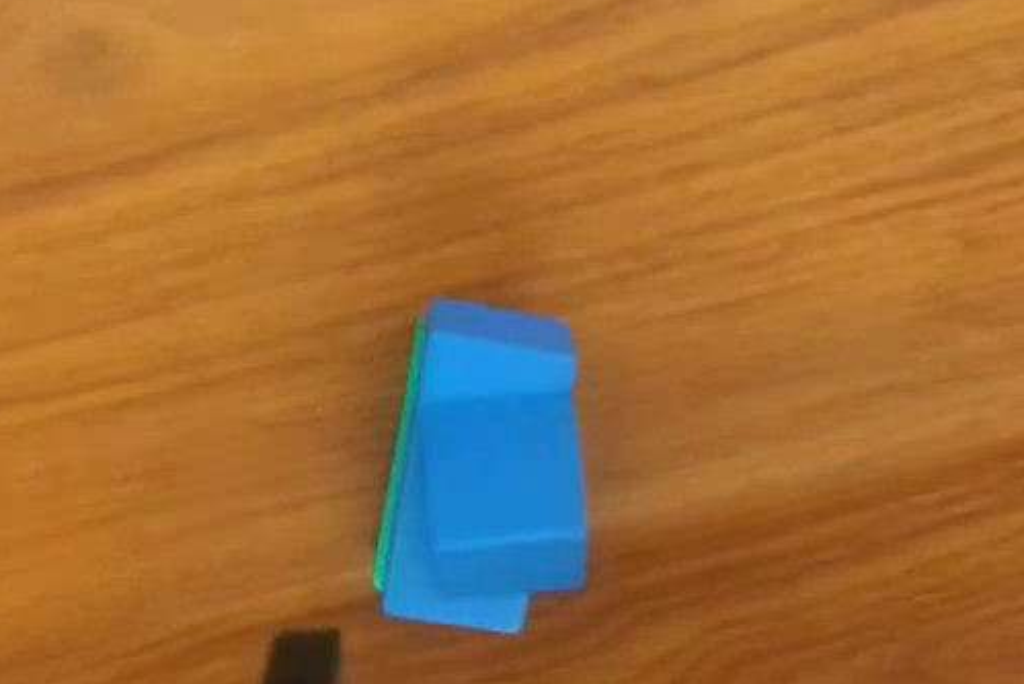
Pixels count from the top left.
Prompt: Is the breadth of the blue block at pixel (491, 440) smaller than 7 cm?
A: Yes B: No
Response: A

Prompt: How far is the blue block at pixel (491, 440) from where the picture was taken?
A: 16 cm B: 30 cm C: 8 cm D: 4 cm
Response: B

